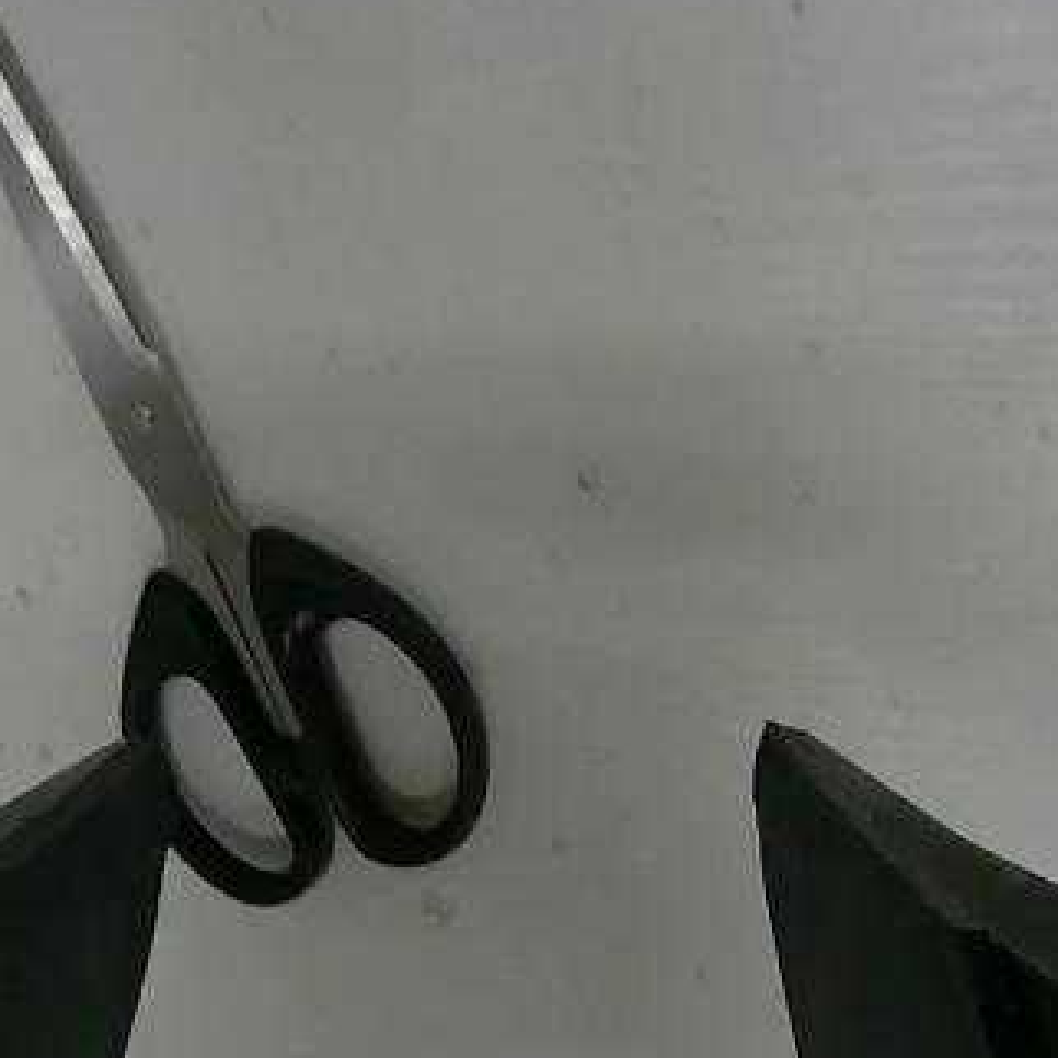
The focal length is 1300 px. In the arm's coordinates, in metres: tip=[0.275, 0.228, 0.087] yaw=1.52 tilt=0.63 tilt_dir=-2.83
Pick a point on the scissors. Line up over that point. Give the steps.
Scissors: pixel (241, 602)
Spot straight below the gripper: (568, 612)
Gap right in the image ≈ -0.054 m
Gap up in the image ≈ -0.001 m
Image right, in the arm's axes = (cos(yaw), sin(yaw)) = (cos(1.52), sin(1.52)) = (0.051, 0.999)
Image up, in the arm's axes = (-sin(yaw), cos(yaw)) = (-0.999, 0.051)
Move = gap right × image right + gap up × image up = -0.054 × (0.051, 0.999) + (-0.001) × (-0.999, 0.051) = (-0.002, -0.054) m
Goal = tip + move = (0.275, 0.228) + (-0.002, -0.054) = (0.273, 0.174) m
Length of the move = √((-0.002)² + (-0.054)²) = 0.054 m
Lined up before the move (within 0.02 m)? 0.054 ≥ 0.02, so no
